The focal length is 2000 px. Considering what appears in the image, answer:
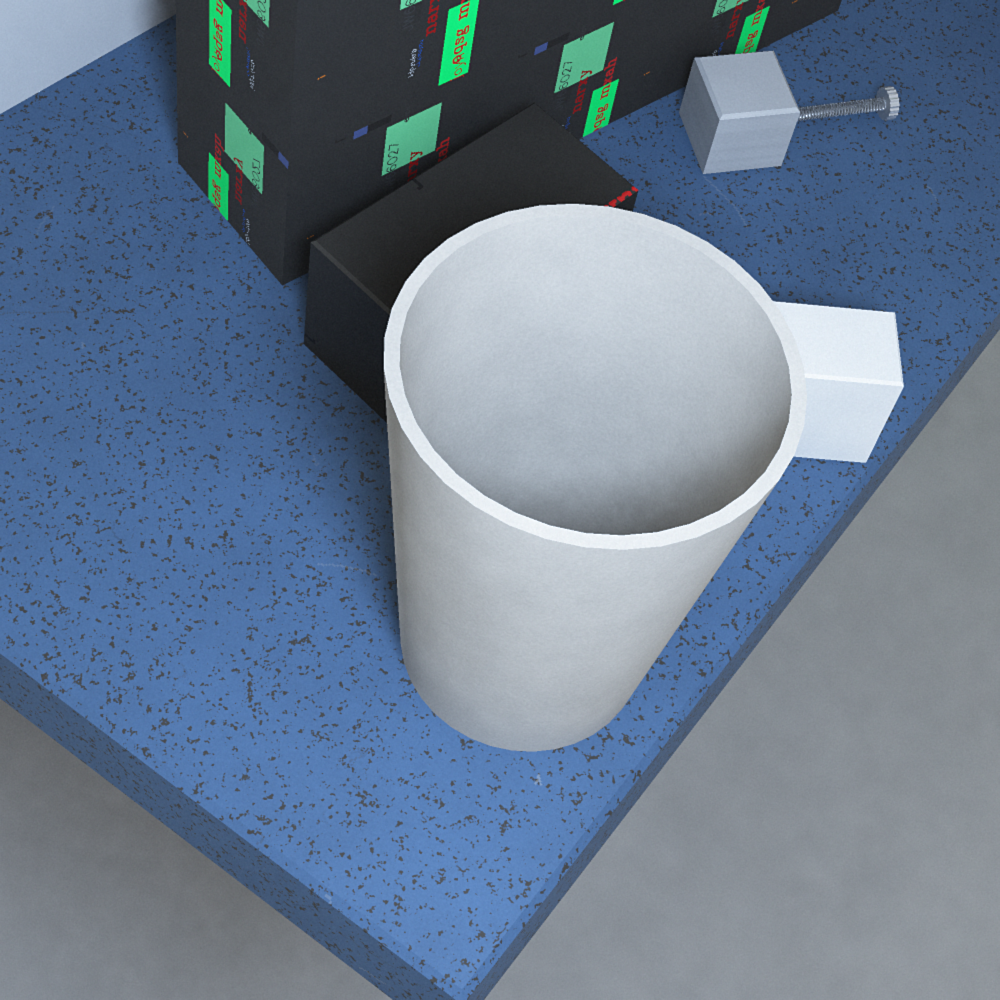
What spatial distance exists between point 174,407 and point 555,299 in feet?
0.399

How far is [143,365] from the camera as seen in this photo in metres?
0.503

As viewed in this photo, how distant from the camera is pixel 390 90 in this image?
1.597ft

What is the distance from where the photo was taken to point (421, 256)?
479 mm

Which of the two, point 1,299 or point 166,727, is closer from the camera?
point 166,727

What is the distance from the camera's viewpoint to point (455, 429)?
1.442 ft

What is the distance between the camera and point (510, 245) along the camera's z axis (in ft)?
1.327

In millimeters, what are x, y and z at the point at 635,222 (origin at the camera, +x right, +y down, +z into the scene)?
(27, -56, 404)

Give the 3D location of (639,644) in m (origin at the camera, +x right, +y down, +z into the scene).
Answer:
(0.029, 0.030, 0.411)

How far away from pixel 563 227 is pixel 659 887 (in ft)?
2.789

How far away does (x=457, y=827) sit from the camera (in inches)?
17.53

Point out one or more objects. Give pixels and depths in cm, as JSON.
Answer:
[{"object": "cup", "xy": [579, 432], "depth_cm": 45.2}]

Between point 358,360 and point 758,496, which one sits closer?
point 758,496

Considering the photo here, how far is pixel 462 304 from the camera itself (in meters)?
0.409

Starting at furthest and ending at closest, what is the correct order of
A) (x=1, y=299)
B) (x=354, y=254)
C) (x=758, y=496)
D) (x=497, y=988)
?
(x=497, y=988)
(x=1, y=299)
(x=354, y=254)
(x=758, y=496)

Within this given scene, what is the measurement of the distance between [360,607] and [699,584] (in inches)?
4.13

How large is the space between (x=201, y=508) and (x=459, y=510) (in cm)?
13.1

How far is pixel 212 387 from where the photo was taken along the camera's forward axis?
0.502m
